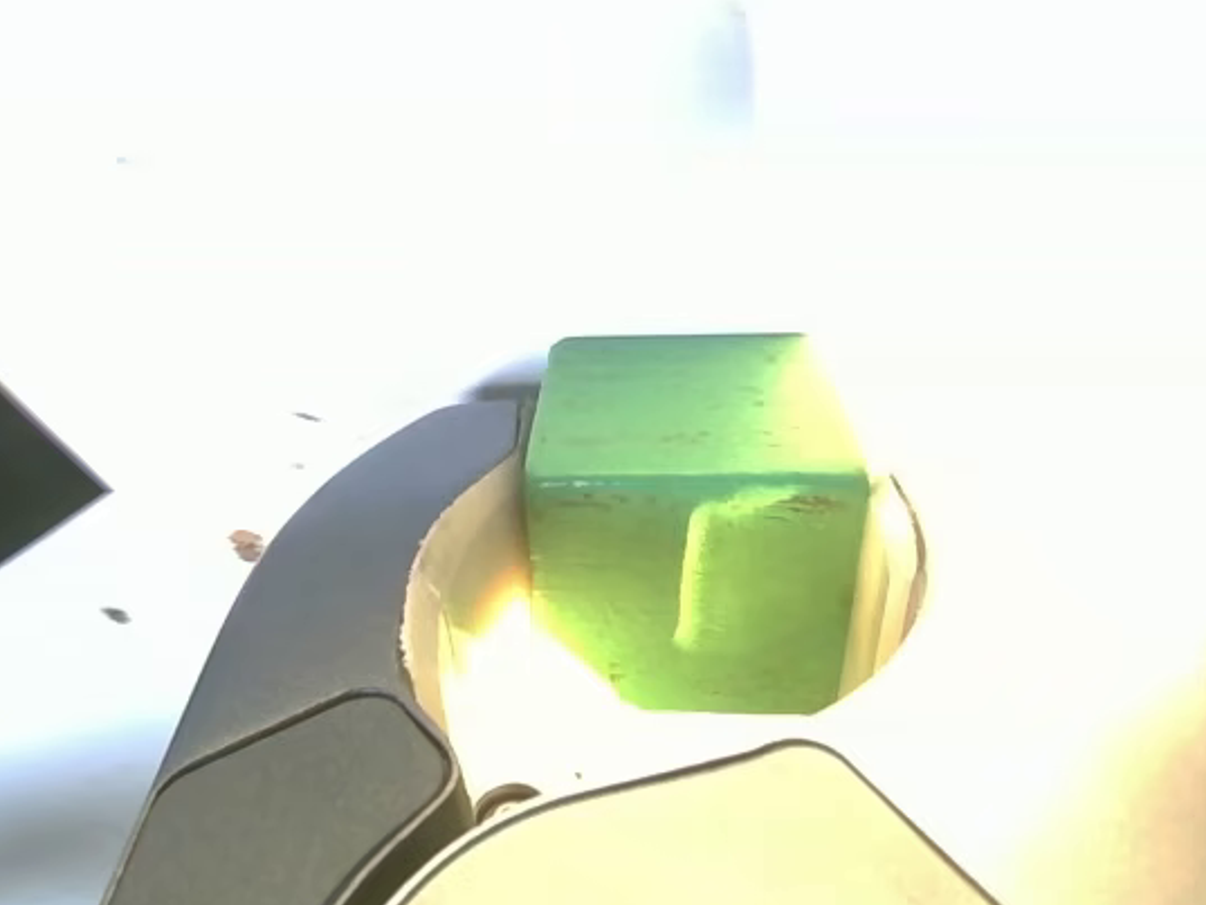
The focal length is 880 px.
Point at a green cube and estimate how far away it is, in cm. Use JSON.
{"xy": [695, 488], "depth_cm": 9.7}
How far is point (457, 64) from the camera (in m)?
0.114
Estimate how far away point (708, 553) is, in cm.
10.0
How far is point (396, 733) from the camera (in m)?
0.071
